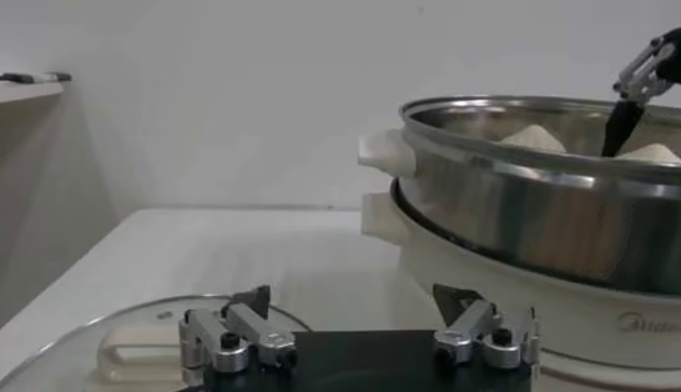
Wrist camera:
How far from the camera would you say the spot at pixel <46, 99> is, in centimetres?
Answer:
63.4 centimetres
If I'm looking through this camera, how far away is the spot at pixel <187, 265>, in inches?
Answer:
20.7 inches
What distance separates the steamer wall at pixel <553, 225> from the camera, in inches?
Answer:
9.2 inches
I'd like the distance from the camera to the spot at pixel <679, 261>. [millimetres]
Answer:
218 millimetres
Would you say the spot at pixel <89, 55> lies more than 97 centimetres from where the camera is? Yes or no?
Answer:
No
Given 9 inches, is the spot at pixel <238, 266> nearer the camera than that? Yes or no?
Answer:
No
